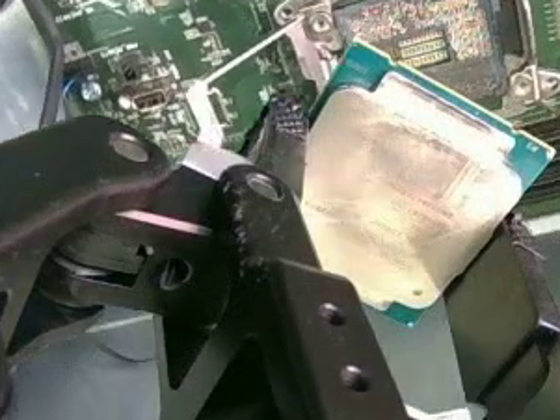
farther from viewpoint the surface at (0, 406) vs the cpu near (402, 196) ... The cpu near (402, 196)
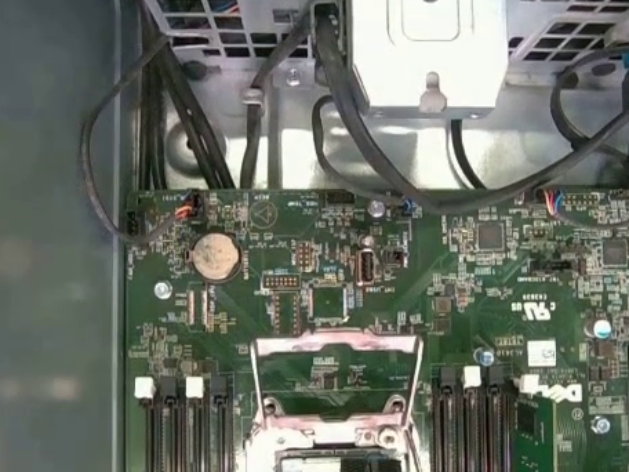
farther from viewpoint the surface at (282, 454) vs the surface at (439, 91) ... The surface at (282, 454)
